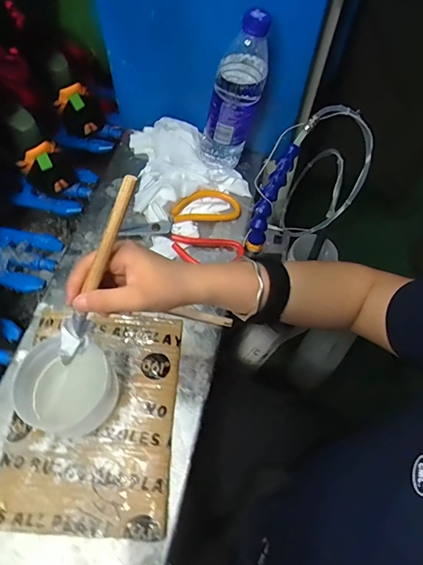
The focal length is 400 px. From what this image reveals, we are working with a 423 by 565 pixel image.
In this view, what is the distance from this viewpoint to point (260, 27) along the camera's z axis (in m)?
0.449

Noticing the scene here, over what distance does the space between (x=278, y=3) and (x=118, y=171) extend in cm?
33.0

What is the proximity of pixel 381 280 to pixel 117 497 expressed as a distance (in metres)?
0.348

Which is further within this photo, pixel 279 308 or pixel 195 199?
pixel 195 199

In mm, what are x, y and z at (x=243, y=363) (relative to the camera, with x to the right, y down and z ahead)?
(92, 231, 1153)

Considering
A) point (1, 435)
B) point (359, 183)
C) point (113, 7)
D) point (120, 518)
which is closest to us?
point (120, 518)

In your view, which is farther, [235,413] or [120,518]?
[235,413]

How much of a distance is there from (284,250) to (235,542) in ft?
1.338

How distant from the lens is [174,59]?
554mm

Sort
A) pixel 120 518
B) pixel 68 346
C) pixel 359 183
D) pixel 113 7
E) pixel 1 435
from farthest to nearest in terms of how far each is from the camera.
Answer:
pixel 359 183, pixel 113 7, pixel 1 435, pixel 120 518, pixel 68 346

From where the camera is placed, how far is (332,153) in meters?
0.673

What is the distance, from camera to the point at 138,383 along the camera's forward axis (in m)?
0.467

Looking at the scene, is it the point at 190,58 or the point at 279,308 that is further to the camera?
the point at 190,58

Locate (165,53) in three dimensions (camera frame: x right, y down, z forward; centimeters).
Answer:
(-6.5, -31.9, 55.0)

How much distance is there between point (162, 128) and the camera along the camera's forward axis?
632mm

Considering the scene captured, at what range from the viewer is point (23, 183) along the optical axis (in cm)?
65.2

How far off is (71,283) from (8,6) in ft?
1.741

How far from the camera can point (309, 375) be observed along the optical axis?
1.166 m

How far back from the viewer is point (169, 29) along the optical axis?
51.9 centimetres

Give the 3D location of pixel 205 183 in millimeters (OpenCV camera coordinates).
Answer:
(-10, -149, 598)

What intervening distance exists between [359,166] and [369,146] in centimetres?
3.0

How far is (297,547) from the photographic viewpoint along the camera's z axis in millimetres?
344

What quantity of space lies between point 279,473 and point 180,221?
1.161 feet
